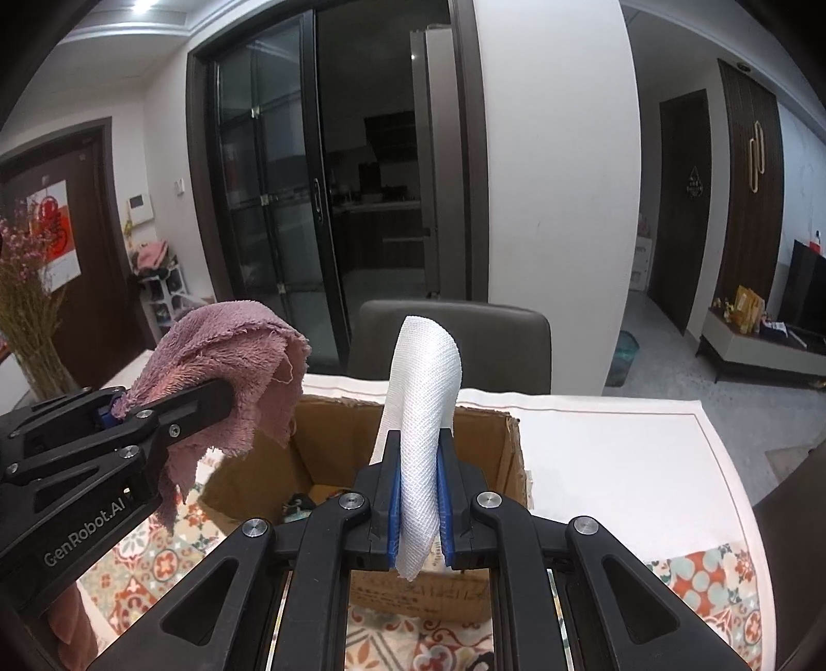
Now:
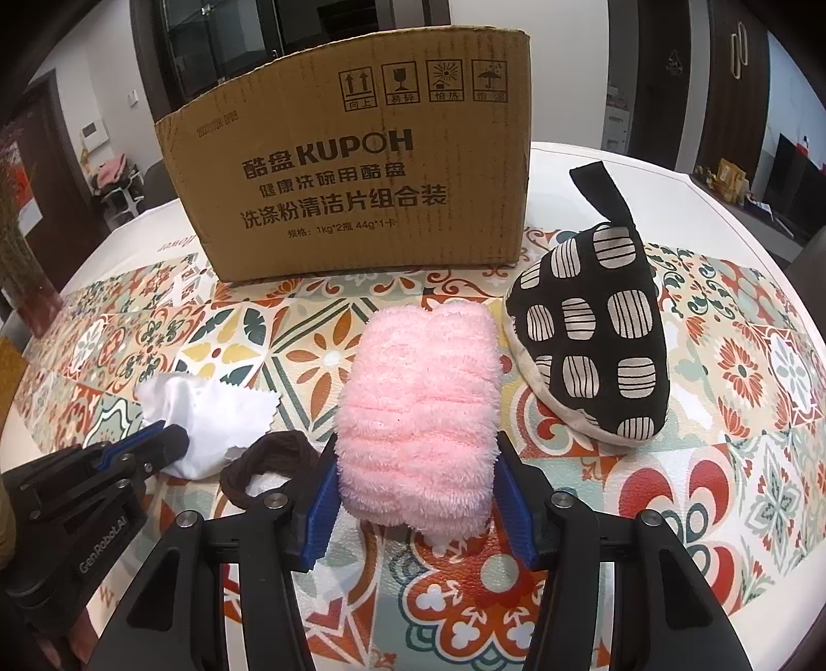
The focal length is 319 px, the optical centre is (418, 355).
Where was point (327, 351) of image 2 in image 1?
[353, 665]
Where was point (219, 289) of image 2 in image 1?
hidden
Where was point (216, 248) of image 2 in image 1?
hidden
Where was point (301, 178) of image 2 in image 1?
hidden
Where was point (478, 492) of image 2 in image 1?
out of view
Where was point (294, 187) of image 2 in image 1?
hidden
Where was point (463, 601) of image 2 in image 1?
out of view
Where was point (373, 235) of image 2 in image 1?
[387, 608]
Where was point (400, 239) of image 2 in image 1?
[406, 612]
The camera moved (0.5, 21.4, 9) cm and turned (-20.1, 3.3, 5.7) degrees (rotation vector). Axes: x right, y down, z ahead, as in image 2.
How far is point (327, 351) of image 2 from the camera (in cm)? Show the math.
Match in image 1: (353, 665)
Lens distortion: too large to triangulate
Depth by eye ≈ 17.7 cm
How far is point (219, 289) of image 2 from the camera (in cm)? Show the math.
Match in image 1: hidden, so can't triangulate
Depth by eye ≈ 23.1 cm
